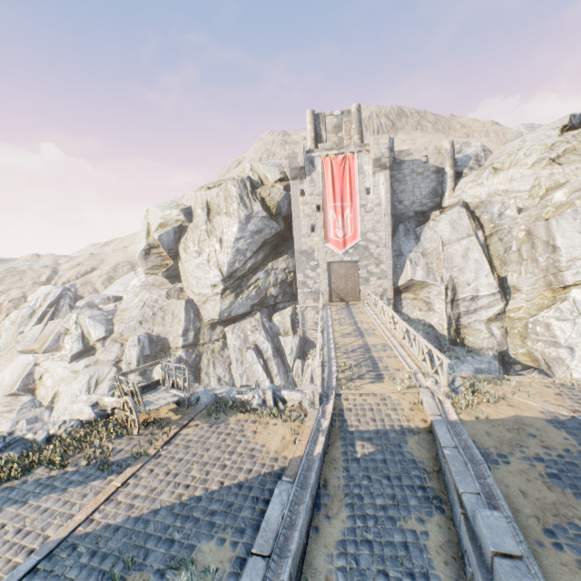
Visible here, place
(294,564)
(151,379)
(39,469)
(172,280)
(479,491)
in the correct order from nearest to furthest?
(294,564), (479,491), (39,469), (151,379), (172,280)

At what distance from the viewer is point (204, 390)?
11.2 meters

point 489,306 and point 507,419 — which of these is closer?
point 507,419

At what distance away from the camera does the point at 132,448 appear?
8023 millimetres

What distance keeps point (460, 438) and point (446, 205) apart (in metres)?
26.0

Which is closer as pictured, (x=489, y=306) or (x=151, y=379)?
(x=489, y=306)

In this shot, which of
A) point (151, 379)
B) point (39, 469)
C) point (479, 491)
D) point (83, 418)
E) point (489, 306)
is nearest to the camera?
point (479, 491)

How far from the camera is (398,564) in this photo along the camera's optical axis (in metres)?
5.61

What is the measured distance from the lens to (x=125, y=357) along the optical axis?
2716 cm

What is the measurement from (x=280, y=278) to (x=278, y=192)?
28.8 ft

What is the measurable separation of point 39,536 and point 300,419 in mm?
6245

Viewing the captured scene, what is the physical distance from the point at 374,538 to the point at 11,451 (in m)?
9.99

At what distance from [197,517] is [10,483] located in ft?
17.4

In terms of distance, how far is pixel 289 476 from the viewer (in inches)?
263

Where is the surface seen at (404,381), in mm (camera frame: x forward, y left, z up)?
(10305, -4041, -3236)

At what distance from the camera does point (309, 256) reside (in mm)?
27984

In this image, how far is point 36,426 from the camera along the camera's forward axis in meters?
9.18

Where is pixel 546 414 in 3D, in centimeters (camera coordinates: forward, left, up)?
(854, -754, -364)

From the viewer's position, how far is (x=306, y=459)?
729 centimetres

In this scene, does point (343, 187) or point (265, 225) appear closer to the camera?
point (343, 187)

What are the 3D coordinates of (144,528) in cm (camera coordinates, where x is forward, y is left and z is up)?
(579, 290, -475)

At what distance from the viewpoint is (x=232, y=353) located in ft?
91.7

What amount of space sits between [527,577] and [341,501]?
12.0 feet
